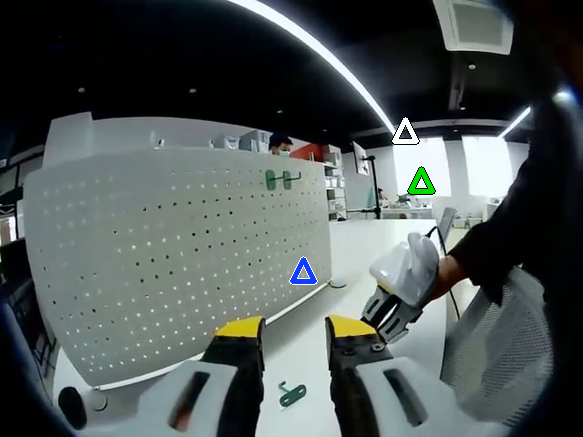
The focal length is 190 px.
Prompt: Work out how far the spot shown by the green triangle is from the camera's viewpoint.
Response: 176.9 inches

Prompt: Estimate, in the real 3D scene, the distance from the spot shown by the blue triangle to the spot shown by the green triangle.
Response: 219.4 inches

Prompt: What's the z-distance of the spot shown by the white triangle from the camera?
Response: 168.0 inches

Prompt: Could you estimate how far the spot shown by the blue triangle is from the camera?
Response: 19.1 inches

